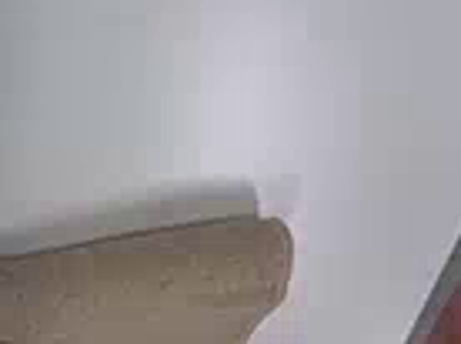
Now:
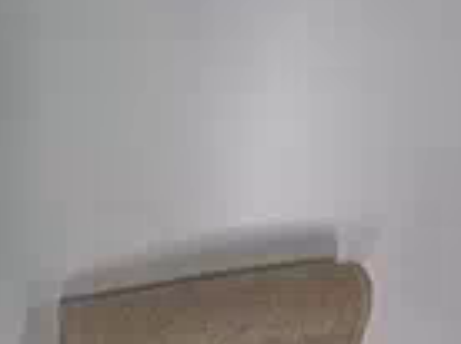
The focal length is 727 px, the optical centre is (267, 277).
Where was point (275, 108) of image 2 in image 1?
[179, 63]
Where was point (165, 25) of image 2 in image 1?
out of view
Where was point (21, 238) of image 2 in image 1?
out of view
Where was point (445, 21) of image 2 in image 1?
out of view
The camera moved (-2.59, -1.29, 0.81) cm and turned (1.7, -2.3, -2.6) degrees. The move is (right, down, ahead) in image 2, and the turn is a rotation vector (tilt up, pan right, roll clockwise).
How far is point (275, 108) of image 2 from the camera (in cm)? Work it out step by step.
Match in image 1: (179, 63)
Lens distortion: small
Corrected for the turn = (179, 63) rotated by (-1.7, 2.3, 2.6) degrees = (218, 84)
Parallax in x = 218 − 275 = -57 px
Pixels from centre = 218 − 267 = -49 px
Depth = (focal length × move right − pixels from centre × move ahead) / parallax = (727 × (-2.59) − (-49) × 0.81) / (-57) = (-1882.93 − (-39.69)) / (-57) = -1843.24 / (-57) = 32.3 cm
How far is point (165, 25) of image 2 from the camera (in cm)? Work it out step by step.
Match in image 1: out of view, so can't triangulate
Depth ≈ 26.5 cm
